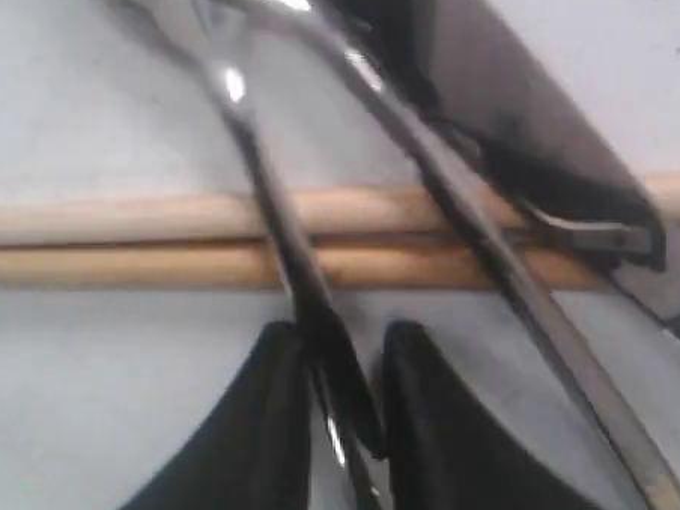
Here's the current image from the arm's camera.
Is it the spot at pixel column 285, row 182 or the spot at pixel column 235, row 458 that's farther from the camera?
Answer: The spot at pixel column 285, row 182.
Need to know how much deeper the spot at pixel column 116, row 236 is than the spot at pixel column 199, row 446. Round it.
Answer: 0.03 meters.
What's the distance to the broad dark knife at column 498, row 94 from the camera position? Round it.
Answer: 0.10 meters.
how far is the spot at pixel column 255, row 149 from the broad dark knife at column 498, row 94 in real life
Round it.
Answer: 0.04 meters.
So how far is the spot at pixel column 361, row 157 from the spot at pixel column 116, row 236? Round it.
Answer: 0.04 meters.
Judge whether the spot at pixel column 196, row 220 lies more than 0.06 meters away from the camera.
Answer: Yes.
Find the distance between the spot at pixel column 361, row 157 and the camera. Round it.
Answer: 0.11 meters.
